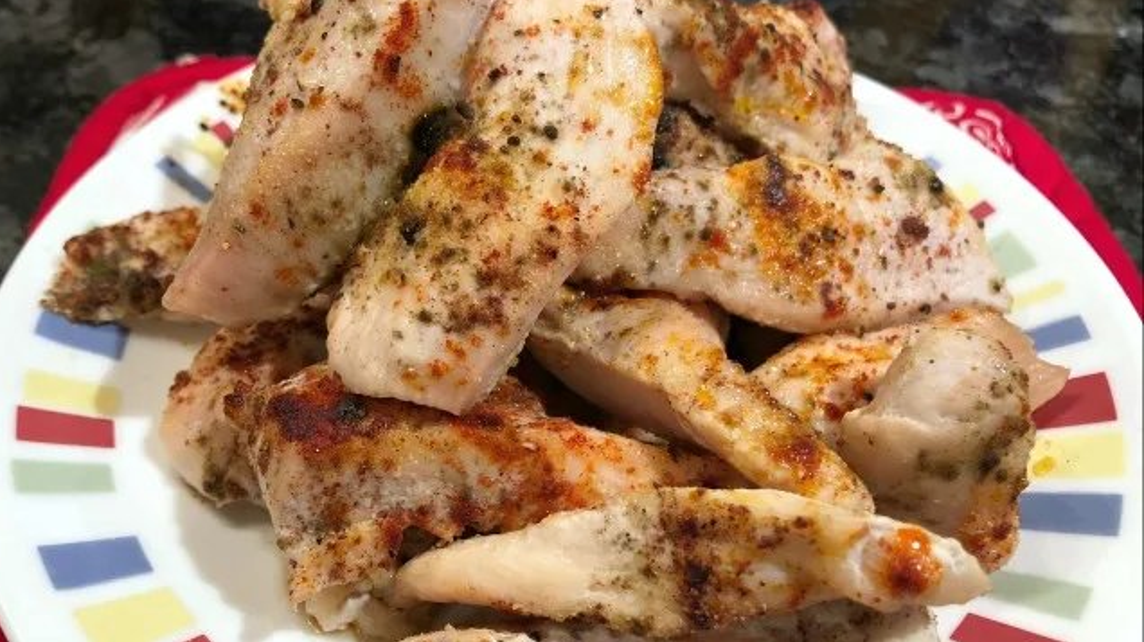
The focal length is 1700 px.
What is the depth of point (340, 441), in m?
0.323
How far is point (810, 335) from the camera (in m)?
0.354
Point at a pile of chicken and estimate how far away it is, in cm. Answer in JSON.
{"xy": [592, 365], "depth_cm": 34.0}
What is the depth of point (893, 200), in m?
0.361
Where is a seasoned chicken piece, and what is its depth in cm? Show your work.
Position in the image: (698, 565)
Endpoints: (396, 576), (974, 560)
Span in pixels = √((974 − 396)² + (576 − 560)²) = 578 px
Actual span ≈ 10.2 cm
Depth = focal length × actual span / span in pixels = 1700 × 10.2 / 578 = 30.0 cm
